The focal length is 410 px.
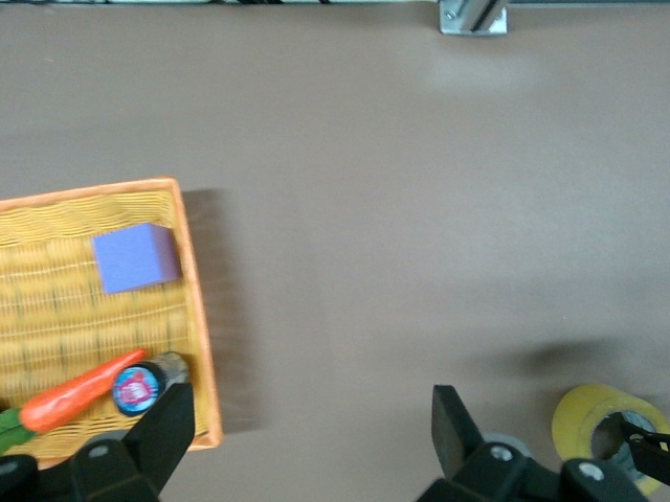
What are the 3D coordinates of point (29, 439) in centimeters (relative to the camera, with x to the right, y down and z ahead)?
(-33.7, 20.2, 44.0)

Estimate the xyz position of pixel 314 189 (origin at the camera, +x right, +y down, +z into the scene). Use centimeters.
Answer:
(-2.8, -7.9, 48.6)

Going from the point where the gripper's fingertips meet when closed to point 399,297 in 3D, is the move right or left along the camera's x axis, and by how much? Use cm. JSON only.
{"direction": "right", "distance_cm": 8.3}

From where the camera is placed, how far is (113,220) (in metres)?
0.461

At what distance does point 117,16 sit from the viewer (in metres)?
0.488

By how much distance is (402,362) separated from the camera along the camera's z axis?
48.2cm

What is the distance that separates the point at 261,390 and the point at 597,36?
0.601 meters

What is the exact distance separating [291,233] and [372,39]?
0.260m

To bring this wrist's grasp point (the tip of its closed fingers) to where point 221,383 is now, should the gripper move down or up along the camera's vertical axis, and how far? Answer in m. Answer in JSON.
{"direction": "down", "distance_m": 0.088}

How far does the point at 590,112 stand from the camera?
500mm

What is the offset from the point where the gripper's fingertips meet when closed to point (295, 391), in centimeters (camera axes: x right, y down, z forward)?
(-4.0, 9.8, 31.3)

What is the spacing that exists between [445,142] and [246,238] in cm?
26.7

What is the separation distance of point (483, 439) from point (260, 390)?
0.398 m

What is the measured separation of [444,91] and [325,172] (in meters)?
0.178

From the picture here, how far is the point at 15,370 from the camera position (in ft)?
1.529

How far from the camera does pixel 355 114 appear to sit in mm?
492

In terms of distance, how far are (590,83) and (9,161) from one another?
713mm

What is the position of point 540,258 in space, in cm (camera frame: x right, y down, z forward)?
(24.6, 0.4, 49.2)

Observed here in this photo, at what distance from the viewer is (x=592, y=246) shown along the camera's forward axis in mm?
494

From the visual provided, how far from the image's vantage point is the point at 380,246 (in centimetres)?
48.6

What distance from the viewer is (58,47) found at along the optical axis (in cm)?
48.5

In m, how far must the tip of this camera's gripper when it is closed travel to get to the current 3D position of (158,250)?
0.316
